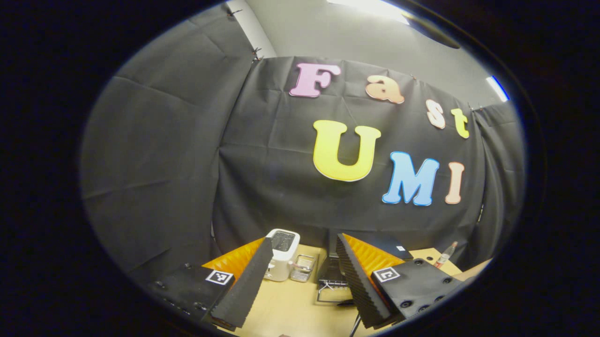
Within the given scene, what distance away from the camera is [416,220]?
26.05 inches

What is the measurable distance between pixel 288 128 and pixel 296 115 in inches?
3.85

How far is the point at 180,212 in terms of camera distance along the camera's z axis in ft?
1.504

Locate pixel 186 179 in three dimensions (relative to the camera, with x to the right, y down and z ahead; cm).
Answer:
(-48.1, 3.9, 50.0)

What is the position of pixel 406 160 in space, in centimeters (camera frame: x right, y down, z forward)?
(58.6, -6.4, 68.0)

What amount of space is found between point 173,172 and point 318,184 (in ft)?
2.206

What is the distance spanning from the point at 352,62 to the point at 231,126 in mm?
968

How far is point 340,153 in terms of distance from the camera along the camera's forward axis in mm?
755

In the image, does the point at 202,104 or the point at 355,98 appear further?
the point at 355,98

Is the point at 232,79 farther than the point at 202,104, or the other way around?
the point at 232,79

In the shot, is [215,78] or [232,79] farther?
[232,79]

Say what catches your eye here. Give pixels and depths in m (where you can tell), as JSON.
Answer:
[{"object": "white toaster", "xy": [281, 252], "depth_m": 0.427}, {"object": "oven", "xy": [330, 274], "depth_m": 0.436}, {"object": "small wire basket", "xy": [302, 269]}]

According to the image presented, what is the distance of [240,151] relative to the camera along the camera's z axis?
76.1 centimetres

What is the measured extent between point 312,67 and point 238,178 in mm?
942

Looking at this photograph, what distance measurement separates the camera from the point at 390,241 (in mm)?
511

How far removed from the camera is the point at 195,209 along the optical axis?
54.5cm

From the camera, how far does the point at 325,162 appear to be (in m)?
0.749

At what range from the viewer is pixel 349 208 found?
73.3 cm
